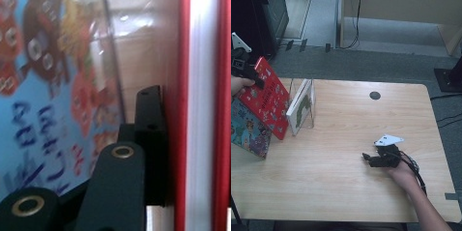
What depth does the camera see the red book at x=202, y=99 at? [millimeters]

Approximately 66mm.

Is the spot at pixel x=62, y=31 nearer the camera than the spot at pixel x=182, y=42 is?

No.

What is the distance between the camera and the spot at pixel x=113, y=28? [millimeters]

Approximately 295mm.

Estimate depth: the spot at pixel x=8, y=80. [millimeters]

Approximately 142mm.

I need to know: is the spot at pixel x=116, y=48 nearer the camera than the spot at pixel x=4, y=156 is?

No.

